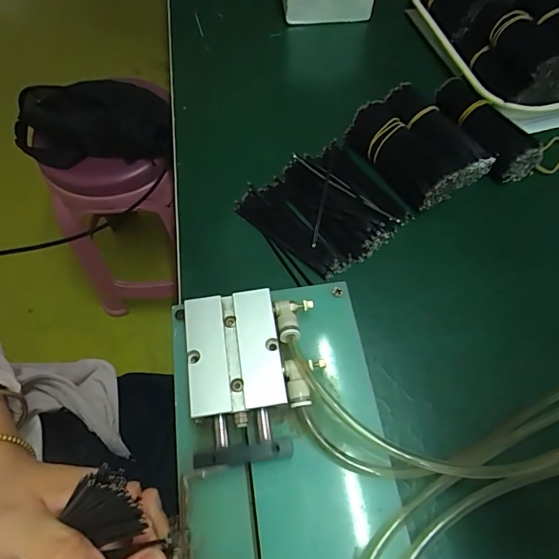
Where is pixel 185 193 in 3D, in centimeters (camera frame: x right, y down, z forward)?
(-8.0, -7.2, 35.4)

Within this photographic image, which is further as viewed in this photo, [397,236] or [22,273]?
[22,273]

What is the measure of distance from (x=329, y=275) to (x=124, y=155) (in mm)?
578

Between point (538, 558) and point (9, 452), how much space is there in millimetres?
315

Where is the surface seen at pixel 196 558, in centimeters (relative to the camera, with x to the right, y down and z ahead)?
(-4.3, 14.5, 20.9)

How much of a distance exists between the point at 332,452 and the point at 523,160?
271mm

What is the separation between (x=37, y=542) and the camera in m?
0.19

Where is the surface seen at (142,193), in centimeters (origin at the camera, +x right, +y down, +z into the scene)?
(-25.3, -15.7, 76.9)

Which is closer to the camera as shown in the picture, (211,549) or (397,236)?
(211,549)

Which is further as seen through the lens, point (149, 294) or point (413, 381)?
point (149, 294)

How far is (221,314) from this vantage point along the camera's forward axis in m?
0.26

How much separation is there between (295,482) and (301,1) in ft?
1.50

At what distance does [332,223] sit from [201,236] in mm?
106

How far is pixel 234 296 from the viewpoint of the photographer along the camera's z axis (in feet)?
0.86

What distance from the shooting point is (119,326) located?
111.0 cm

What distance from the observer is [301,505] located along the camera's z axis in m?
0.22

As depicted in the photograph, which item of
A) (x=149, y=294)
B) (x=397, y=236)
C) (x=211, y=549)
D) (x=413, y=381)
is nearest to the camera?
(x=211, y=549)

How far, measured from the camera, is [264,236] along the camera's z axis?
32.5 cm

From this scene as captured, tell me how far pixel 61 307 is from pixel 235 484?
1.05 meters

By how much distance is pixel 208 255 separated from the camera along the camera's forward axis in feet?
1.11

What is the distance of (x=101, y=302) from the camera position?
1.11 metres

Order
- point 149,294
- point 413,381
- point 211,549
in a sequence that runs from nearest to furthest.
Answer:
point 211,549
point 413,381
point 149,294

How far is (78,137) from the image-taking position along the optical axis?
2.441 feet
